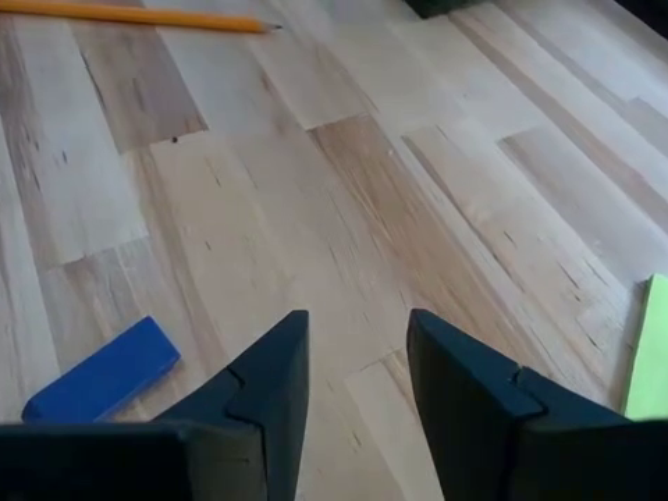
Tell me the distance from the camera to the surface at (356, 426). No need to be exact.
In this image, the depth of the surface at (356, 426) is roughly 0.16 m.
how far away is the surface at (618, 439) from the camera in this shot
No need to be exact.
The depth at the surface at (618, 439) is 0.04 m.
Find the depth of the surface at (608, 132). No need to be exact.
The image puts the surface at (608, 132) at a depth of 0.26 m.
Depth of the surface at (576, 144) from the viewer? No need to be exact.
Along the camera's viewing axis, the surface at (576, 144) is 0.25 m out.
Estimate the camera's range to the surface at (269, 78). No need to be exact.
From the lens, the surface at (269, 78) is about 0.25 m away.
